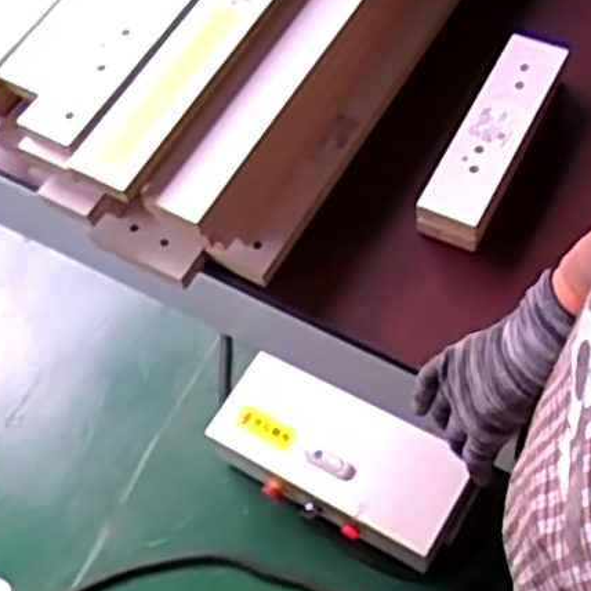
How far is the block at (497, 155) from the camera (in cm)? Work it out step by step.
Edge pixels: (540, 39), (440, 242)
True span ≈ 19.8 cm
Span in the image = √((540 − 440)² + (242 − 39)²) = 226 px
Focal length ≈ 900 px
Depth = focal length × true span ÷ span in the image = 900 × 19.8 ÷ 226 = 78.8 cm
